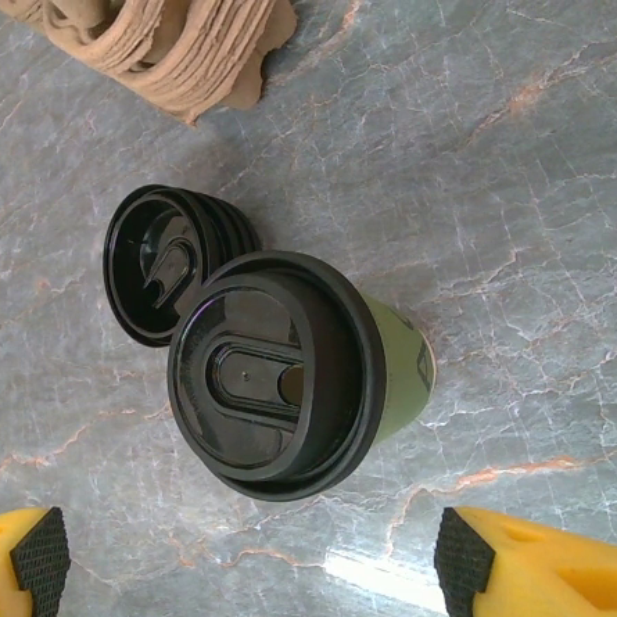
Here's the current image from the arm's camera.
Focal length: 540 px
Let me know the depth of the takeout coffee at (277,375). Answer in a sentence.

The z-distance from the camera to the takeout coffee at (277,375) is 181 millimeters.

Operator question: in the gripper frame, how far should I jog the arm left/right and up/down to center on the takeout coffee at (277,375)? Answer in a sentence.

Aligning the claw with the takeout coffee at (277,375) in the gripper's own frame takes 9 millimeters to the right and 21 millimeters down.

